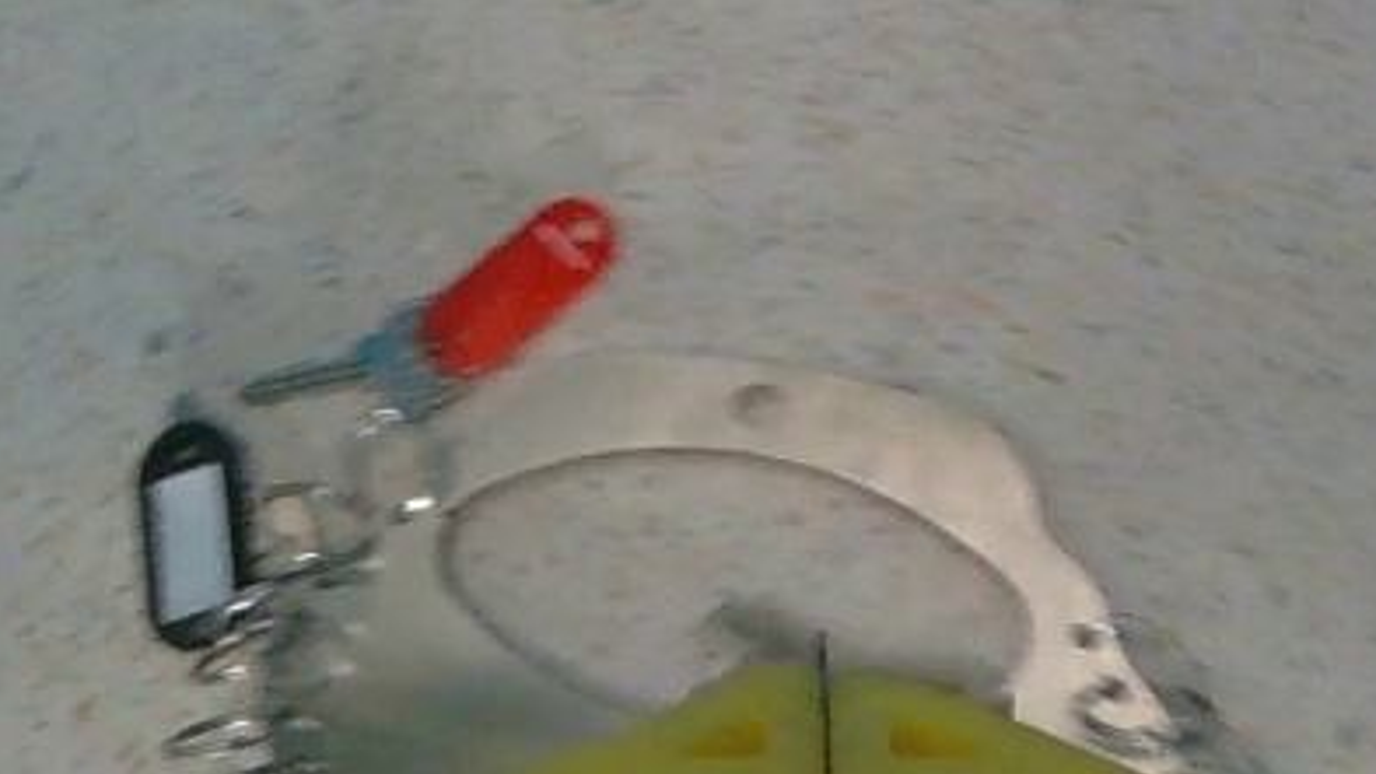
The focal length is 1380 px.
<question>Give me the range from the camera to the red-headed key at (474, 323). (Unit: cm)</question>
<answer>About 28.9 centimetres from the camera.</answer>
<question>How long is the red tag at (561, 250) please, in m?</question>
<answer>Looks like 0.049 metres.</answer>
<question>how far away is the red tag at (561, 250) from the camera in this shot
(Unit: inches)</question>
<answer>Around 11.6 inches.</answer>
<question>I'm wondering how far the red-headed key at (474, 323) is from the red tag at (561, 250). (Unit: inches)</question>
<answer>Approximately 0.9 inches.</answer>
